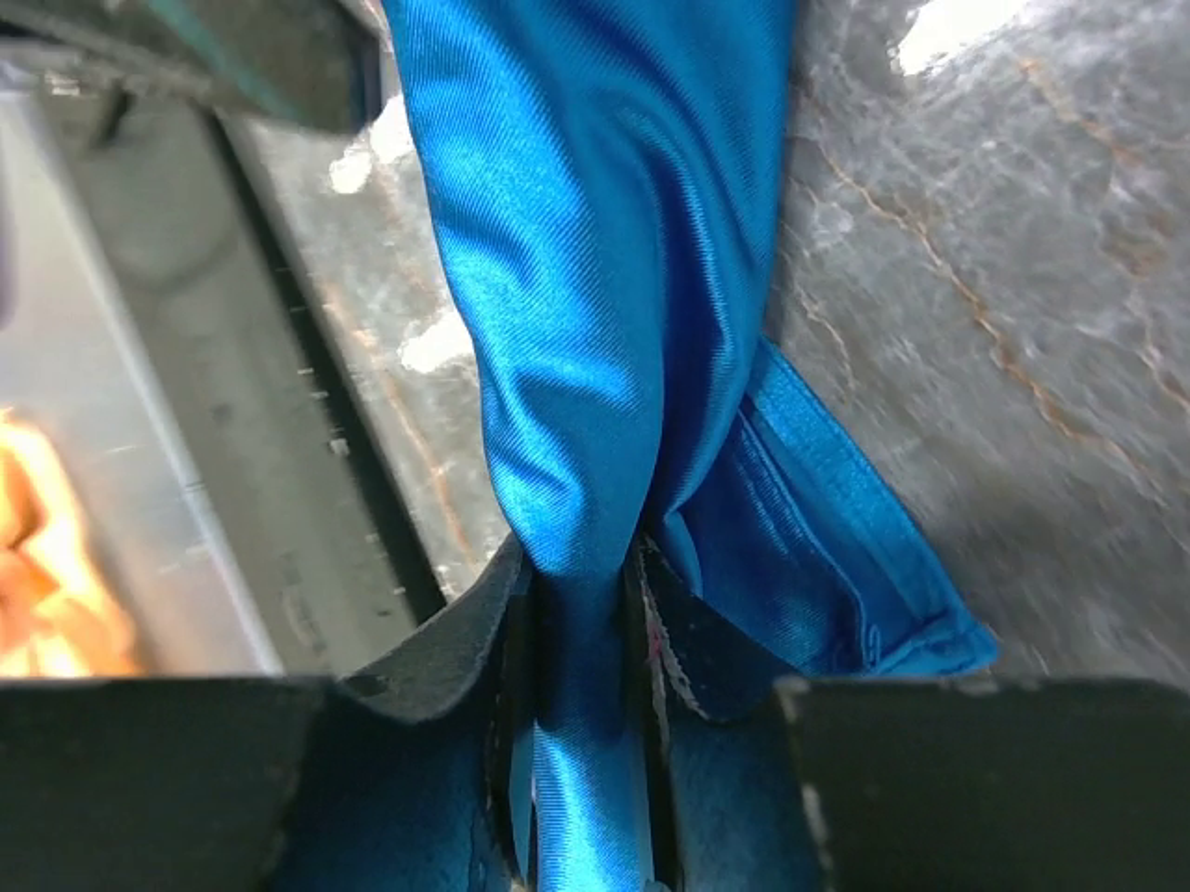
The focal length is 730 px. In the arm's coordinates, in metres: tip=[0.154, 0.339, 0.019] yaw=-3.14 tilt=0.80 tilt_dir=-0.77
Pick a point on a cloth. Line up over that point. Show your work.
Cloth: at (597, 140)
Spot straight below the gripper: (612, 529)
Gap right in the picture ≈ 0.018 m (measured parallel to the ground, though from here the point appears left of the landing spot)
Gap up in the picture ≈ 0.076 m
Picture right, in the arm's axes = (cos(yaw), sin(yaw)) = (cos(-3.14), sin(-3.14)) = (-1.000, -0.002)
Picture up, in the arm's axes = (-sin(yaw), cos(yaw)) = (0.002, -1.000)
Move = gap right * picture right + gap up * picture up = 0.018 * (-1.000, -0.002) + 0.076 * (0.002, -1.000) = (-0.018, -0.076) m
Goal = tip + move = (0.154, 0.339) + (-0.018, -0.076) = (0.136, 0.263) m
Length of the move = sqrt((-0.018)^2 + (-0.076)^2) = 0.078 m
Already lined up (within 0.02 m)? 0.078 >= 0.02, so no
